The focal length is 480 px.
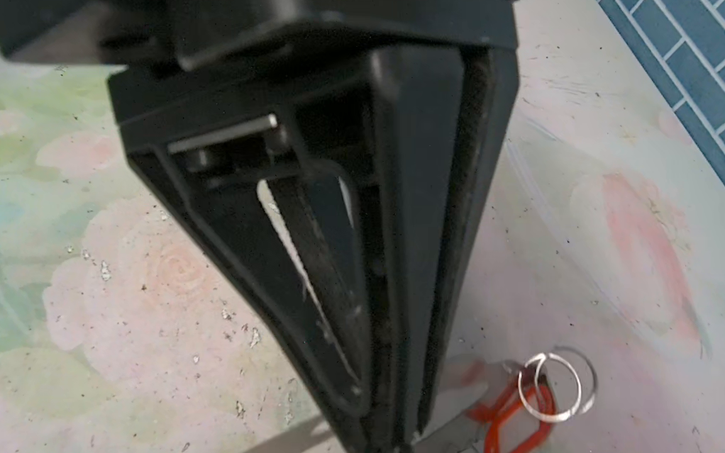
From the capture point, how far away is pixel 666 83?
2.092 ft

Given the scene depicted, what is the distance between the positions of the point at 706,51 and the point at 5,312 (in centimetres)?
75.4

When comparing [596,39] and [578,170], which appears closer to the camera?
[578,170]

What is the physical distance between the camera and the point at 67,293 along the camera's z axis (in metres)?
0.27

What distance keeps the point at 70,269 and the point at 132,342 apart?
5.4 centimetres

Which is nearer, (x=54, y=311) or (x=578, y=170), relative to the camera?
(x=54, y=311)

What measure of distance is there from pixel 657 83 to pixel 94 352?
28.43 inches

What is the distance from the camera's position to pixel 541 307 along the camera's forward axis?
37.8cm

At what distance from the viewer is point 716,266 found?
478mm

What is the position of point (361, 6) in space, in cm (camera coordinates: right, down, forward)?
(0.0, -2.7, 6.1)

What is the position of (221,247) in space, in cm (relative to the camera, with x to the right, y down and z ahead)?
(-3.0, 0.4, 10.4)

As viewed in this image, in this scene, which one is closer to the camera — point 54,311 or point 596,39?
point 54,311

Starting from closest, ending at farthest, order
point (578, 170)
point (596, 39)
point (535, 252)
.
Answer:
point (535, 252)
point (578, 170)
point (596, 39)

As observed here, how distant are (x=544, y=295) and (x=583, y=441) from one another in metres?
0.10

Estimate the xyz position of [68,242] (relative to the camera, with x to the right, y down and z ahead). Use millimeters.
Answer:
(-171, 8, 286)

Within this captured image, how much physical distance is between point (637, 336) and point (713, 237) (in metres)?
0.19

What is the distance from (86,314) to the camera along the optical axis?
27.0 cm

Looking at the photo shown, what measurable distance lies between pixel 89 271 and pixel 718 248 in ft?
1.88

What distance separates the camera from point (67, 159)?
31.0cm

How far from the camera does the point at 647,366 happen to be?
384 millimetres

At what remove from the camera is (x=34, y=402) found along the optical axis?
0.803 feet

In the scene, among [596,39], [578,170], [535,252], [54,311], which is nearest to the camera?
[54,311]

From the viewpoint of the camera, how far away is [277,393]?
11.13 inches
